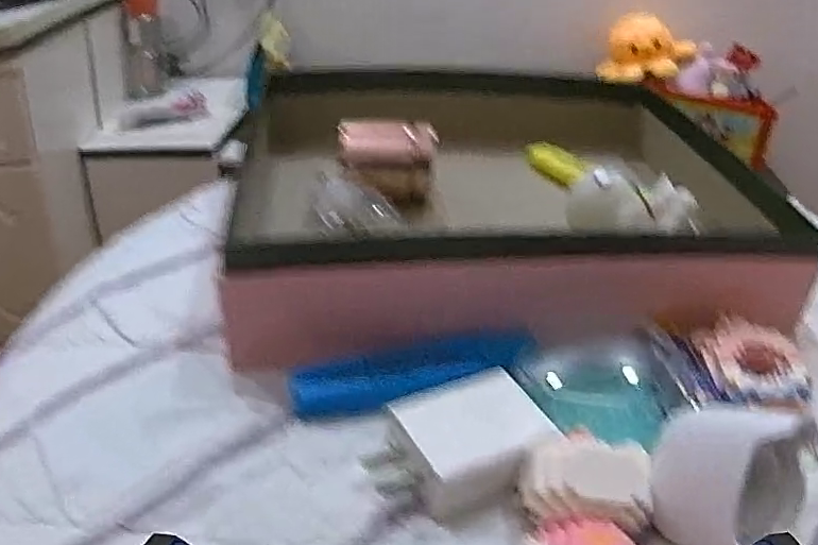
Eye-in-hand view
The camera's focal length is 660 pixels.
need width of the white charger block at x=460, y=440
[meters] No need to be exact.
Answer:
I'd put it at 0.05 meters.
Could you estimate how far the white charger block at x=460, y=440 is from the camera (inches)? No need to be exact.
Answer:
Around 8 inches.
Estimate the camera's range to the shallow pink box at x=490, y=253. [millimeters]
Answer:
It's about 250 millimeters away.
